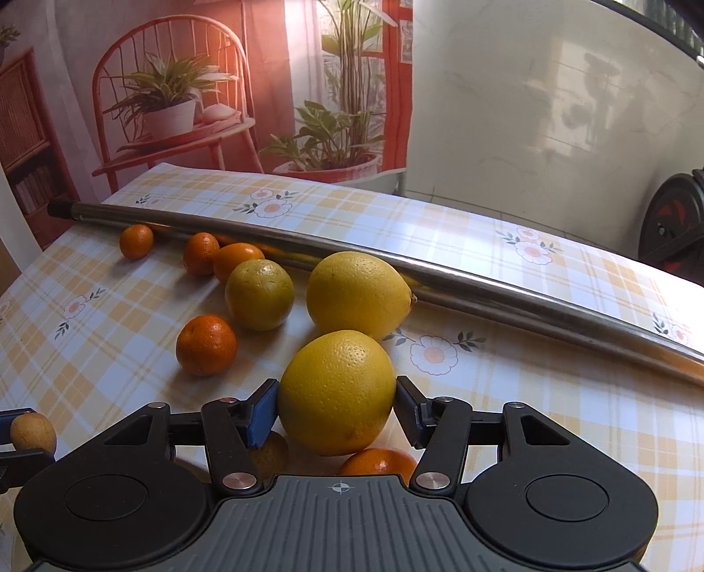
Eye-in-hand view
From the camera's view, does putting your hand on the left side of the mandarin located at (206, 344) and pushing move the mandarin located at (206, 344) toward the steel tube located at (440, 277)?
=> yes
From the camera's view, the lemon located at (359, 295) is on which side of the mandarin located at (206, 344): right or left?
=> right
If the photo is cropped starting at the lower edge, would the greenish-yellow citrus located at (258, 294) be removed before the brown fruit located at (273, 453)?
=> no
With y growing downward, would a filter keeping objects whose y is greater than the y of the brown fruit located at (273, 453) keep the greenish-yellow citrus located at (258, 294)?
=> no
Consider two claims. First: the big yellow citrus located at (337, 392) is farther from the lens than the mandarin located at (206, 344). Second: the mandarin located at (206, 344) is farther from the lens than the big yellow citrus located at (337, 392). Which one is wrong, the first claim or the second claim?
=> the first claim
